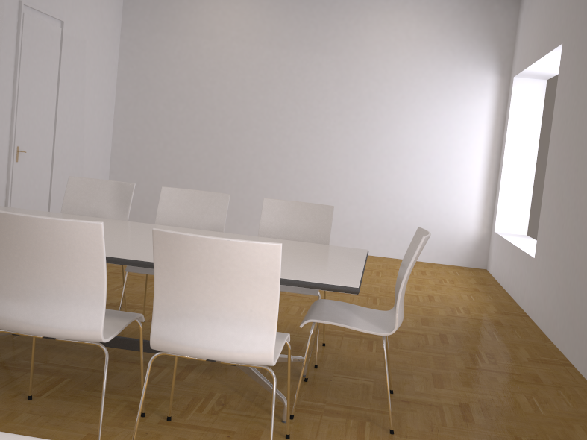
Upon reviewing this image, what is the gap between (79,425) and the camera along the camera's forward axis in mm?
2872

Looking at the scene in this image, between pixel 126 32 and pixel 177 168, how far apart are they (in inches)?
76.8

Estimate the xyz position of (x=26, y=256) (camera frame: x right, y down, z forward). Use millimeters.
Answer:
(-991, 134, 2496)

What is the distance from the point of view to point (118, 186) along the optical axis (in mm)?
4552

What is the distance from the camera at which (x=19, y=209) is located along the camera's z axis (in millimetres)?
4163

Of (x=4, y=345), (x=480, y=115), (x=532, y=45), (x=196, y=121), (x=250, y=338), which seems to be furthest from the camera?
(x=196, y=121)

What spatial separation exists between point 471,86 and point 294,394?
5989mm

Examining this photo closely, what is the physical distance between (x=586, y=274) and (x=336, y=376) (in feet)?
6.28

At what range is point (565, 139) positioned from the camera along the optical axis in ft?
17.4

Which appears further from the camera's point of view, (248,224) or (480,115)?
(248,224)

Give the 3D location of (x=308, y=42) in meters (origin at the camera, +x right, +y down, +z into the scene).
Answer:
(0.20, -2.33, 8.60)

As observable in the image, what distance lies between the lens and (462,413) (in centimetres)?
342

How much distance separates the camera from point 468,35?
327 inches

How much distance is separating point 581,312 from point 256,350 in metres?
2.89

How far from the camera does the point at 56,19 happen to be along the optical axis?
7.28m

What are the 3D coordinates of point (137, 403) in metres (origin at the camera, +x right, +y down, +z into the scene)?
(-0.73, 0.86, 3.16)

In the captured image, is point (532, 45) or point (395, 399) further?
point (532, 45)

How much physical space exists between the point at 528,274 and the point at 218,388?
12.2 ft

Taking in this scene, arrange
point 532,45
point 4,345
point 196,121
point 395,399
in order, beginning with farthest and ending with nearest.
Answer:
point 196,121, point 532,45, point 4,345, point 395,399

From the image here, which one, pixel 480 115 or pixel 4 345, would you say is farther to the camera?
pixel 480 115

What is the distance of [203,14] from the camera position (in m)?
8.77

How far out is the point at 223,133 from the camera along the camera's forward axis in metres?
8.87

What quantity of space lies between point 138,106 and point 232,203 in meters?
1.84
